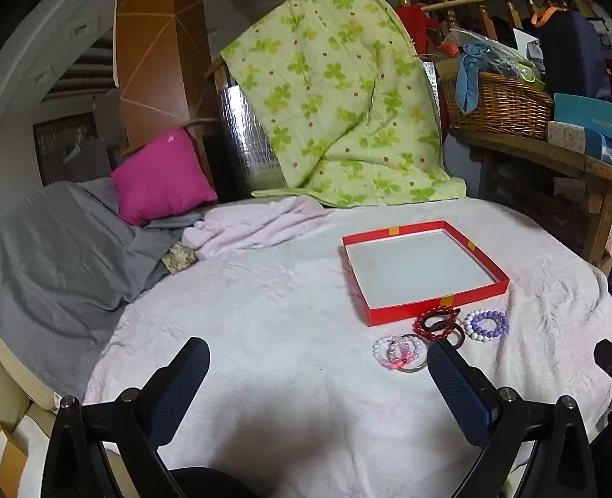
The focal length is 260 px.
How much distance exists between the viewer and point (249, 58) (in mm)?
909

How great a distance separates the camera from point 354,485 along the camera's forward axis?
0.169 m

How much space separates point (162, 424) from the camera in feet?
0.192

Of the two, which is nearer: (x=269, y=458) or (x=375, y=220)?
(x=269, y=458)

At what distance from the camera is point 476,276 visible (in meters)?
0.397

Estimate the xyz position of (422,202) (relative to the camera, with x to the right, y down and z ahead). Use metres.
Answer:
(0.391, -0.162, 0.795)

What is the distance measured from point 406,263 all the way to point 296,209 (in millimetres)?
402

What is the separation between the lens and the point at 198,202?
2.877 ft

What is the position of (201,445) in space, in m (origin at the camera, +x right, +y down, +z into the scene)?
(-0.133, 0.238, 0.227)

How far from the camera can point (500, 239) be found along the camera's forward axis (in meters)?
0.497

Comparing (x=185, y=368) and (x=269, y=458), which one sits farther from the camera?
(x=269, y=458)

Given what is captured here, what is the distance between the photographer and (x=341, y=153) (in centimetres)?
99.4

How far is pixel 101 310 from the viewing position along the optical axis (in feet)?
1.700

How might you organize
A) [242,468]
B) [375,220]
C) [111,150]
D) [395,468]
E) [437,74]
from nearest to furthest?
[395,468], [242,468], [375,220], [437,74], [111,150]

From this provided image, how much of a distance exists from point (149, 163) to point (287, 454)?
1.007m

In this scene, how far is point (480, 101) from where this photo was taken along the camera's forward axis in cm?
60.4

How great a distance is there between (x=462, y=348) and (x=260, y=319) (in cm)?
32.6

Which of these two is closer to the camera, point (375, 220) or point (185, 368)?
point (185, 368)

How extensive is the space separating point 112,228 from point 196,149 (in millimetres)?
472

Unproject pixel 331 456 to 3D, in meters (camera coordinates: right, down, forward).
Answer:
(0.025, 0.217, 0.204)

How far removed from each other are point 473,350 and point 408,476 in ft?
0.621

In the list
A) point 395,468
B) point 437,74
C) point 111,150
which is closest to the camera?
point 395,468

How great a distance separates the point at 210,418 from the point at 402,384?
0.822 feet
